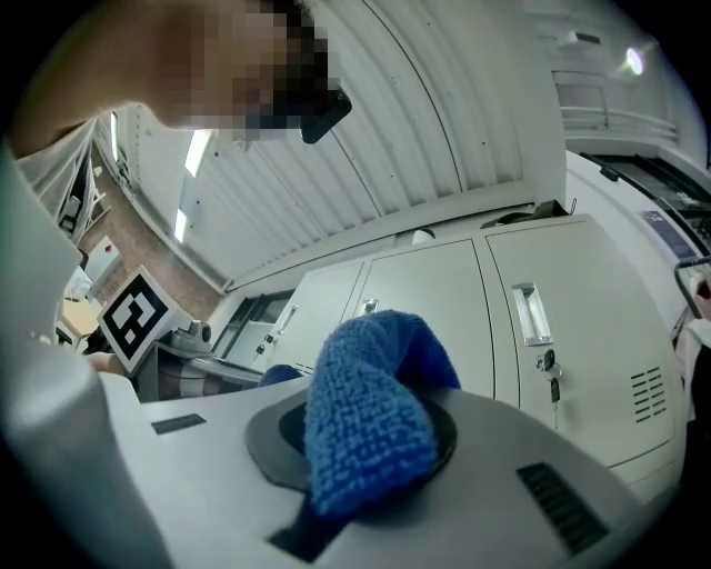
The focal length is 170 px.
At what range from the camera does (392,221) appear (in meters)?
1.385

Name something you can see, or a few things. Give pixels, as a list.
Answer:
- cloth (372, 411)

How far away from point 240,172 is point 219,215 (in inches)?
41.20

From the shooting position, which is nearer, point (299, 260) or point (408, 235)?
point (408, 235)

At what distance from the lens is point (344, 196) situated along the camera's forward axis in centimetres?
147.5

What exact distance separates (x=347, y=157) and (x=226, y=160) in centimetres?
151.1

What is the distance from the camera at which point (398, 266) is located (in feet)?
1.321

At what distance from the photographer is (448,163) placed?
1008mm

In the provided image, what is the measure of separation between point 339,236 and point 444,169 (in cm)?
119.6

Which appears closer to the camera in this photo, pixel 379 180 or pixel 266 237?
pixel 379 180

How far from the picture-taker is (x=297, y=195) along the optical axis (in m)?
1.594

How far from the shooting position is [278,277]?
2.402 metres

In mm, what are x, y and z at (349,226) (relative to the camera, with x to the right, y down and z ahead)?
(-87, -608, 1729)

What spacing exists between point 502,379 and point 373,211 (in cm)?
157.5

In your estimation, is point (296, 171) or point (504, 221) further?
point (296, 171)

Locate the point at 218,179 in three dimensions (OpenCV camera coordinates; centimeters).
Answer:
(-181.2, -135.4, 160.2)

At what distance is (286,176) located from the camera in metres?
1.447

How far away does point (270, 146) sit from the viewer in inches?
48.09
